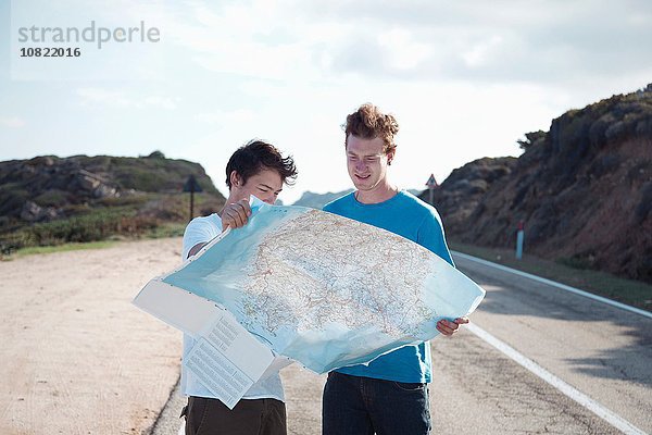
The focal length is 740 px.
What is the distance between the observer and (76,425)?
17.3 ft

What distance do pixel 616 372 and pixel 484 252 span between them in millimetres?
19946

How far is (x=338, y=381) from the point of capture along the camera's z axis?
3.33 meters

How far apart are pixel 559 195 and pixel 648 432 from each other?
2462cm

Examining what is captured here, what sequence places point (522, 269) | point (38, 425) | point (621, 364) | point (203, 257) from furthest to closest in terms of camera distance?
point (522, 269) → point (621, 364) → point (38, 425) → point (203, 257)

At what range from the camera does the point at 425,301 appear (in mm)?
2895

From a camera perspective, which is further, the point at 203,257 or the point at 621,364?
the point at 621,364

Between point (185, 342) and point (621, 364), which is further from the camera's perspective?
point (621, 364)

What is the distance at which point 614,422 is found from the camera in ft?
19.0

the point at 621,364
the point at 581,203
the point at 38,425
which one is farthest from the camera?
the point at 581,203

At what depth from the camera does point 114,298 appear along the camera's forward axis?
1262 cm

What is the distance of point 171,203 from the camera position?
58.5 metres

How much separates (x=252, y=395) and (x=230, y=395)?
259mm

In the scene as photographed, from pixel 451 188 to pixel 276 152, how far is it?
52619 millimetres

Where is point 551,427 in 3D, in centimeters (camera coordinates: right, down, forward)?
(174, 162, 567)

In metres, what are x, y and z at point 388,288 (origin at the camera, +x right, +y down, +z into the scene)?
(0.25, 0.28, 2.91)

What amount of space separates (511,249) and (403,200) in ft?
88.6

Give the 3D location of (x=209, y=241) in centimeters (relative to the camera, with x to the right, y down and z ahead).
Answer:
(-47, 10, 295)

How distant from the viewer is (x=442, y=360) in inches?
326

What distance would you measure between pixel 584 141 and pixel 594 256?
10425 mm

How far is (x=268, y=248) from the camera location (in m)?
2.93

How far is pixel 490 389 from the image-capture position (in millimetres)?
6875

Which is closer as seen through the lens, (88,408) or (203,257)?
(203,257)
